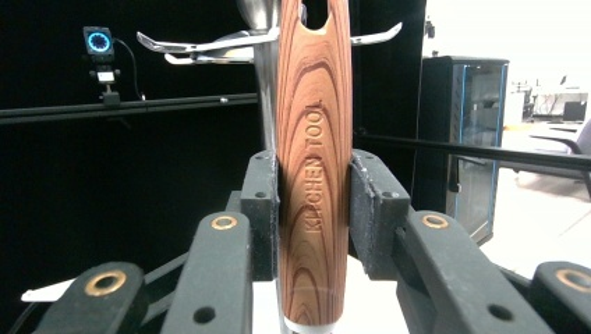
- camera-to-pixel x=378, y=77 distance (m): 1.35
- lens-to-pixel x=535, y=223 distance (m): 2.12
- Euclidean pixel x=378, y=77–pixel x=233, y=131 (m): 0.68
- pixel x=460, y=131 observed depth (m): 1.38
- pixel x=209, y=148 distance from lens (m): 1.21
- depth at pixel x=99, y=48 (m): 0.91
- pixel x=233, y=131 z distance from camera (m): 1.25
